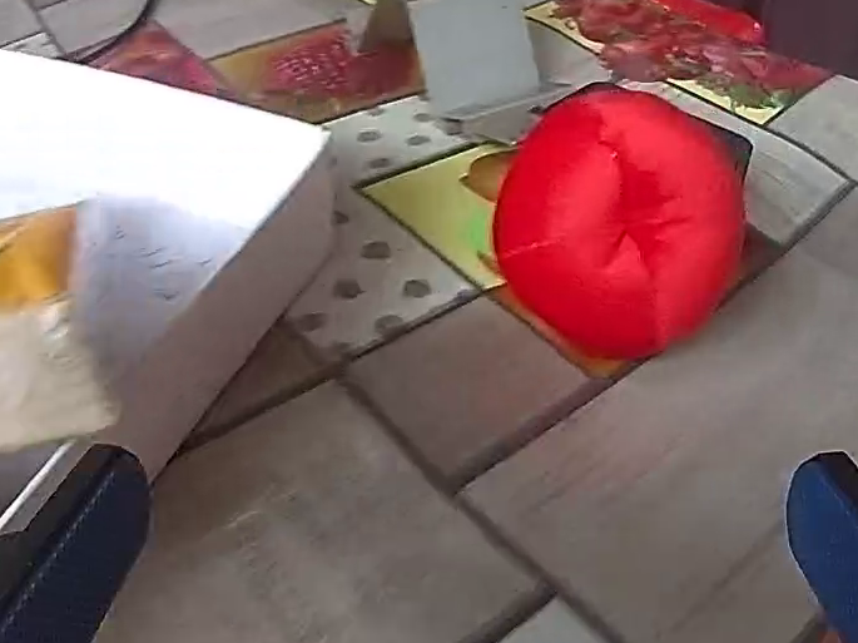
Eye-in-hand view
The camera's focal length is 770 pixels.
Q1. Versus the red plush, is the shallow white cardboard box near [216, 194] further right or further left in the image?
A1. left

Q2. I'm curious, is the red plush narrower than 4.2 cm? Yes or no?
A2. No

